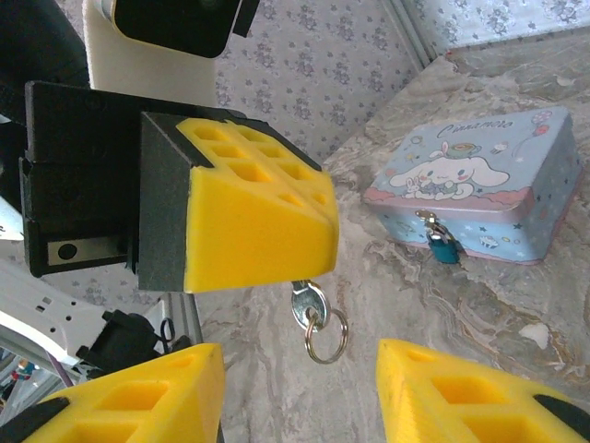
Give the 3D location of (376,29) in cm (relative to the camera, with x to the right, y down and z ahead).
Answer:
(16.5, -39.6, 74.1)

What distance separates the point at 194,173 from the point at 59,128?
53 mm

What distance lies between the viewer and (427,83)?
2.289 feet

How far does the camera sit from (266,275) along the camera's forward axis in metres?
0.094

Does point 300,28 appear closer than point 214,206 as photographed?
No

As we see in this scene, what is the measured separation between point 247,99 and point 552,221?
551 mm

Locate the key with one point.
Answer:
(306, 301)

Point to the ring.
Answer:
[329,339]

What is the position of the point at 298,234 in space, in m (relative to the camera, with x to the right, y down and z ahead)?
(0.000, 0.004, 0.093)

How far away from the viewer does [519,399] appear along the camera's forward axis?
62mm

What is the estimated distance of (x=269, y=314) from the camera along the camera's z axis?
0.500 m

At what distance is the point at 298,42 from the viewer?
69.6 cm

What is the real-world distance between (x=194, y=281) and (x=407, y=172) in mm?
346

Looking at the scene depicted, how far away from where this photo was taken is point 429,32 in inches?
29.04

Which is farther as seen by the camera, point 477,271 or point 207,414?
point 477,271

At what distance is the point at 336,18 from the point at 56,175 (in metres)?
0.729

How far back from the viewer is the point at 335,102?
759 mm

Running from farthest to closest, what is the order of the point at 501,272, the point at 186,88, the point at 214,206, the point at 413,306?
the point at 413,306 > the point at 501,272 > the point at 186,88 > the point at 214,206

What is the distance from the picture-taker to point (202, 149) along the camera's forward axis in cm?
9.7
